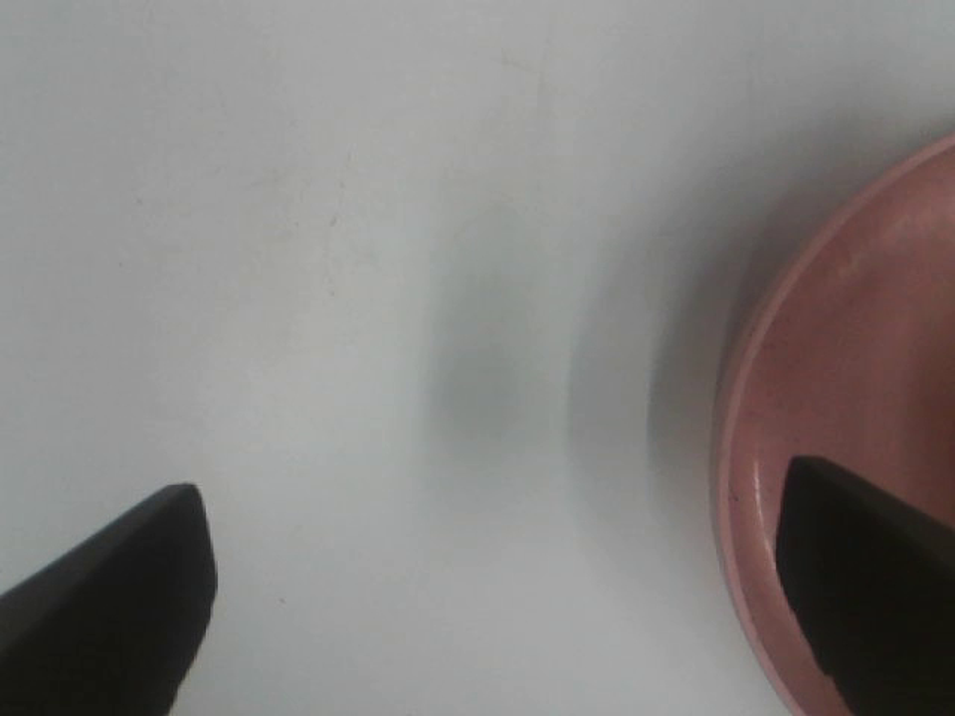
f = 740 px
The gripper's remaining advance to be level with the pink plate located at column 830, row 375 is 4.2 inches.
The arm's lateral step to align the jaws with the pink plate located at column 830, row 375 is 4.3 inches right.
